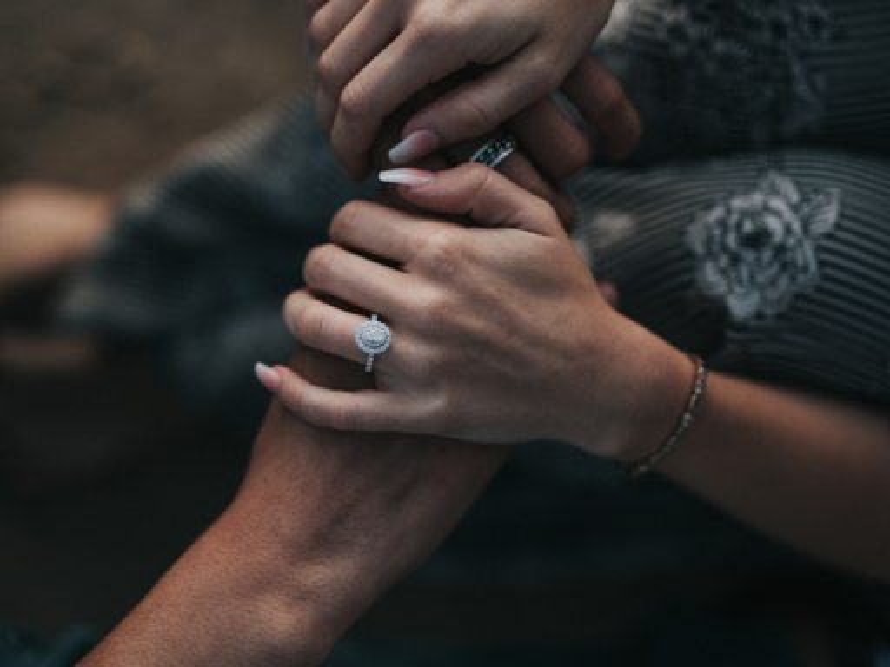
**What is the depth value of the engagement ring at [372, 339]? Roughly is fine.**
It's roughly 54 cm from the lens.

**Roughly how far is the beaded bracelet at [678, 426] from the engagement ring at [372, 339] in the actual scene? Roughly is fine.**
roughly 12 cm

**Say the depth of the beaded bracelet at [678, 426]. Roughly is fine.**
The beaded bracelet at [678, 426] sits about 58 cm away.

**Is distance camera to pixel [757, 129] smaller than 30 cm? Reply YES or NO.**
NO

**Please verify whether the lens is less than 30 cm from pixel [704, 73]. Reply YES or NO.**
NO

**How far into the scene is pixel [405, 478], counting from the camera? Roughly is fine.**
About 58 cm from the camera.

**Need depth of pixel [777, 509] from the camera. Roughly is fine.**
Roughly 61 cm from the viewpoint.

